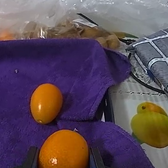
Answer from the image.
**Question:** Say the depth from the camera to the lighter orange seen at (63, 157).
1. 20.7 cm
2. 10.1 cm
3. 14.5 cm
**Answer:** 2. 10.1 cm

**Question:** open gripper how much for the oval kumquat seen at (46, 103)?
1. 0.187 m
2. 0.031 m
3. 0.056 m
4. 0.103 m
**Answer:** 2. 0.031 m

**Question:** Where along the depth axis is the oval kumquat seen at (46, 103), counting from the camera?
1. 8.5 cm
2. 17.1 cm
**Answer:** 2. 17.1 cm

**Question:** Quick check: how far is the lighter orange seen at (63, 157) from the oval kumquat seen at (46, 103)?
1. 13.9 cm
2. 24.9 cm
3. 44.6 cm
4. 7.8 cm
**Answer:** 4. 7.8 cm

